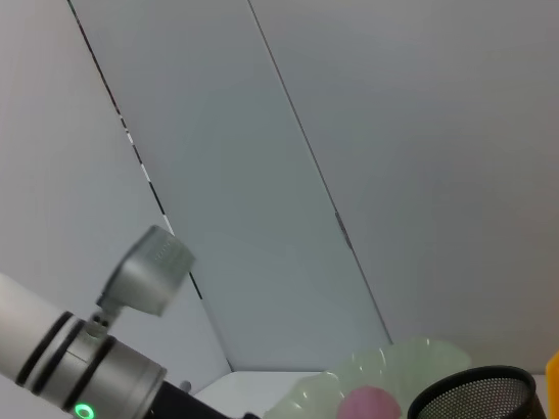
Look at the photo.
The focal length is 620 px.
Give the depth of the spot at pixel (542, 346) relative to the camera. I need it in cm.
Approx. 59.4cm.
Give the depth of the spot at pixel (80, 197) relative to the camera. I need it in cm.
Approx. 96.1cm.
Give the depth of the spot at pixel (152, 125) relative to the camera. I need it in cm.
Approx. 95.2cm.
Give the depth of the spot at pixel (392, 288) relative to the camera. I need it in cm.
Approx. 70.9cm.
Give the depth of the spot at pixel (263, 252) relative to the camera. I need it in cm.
Approx. 86.7cm.
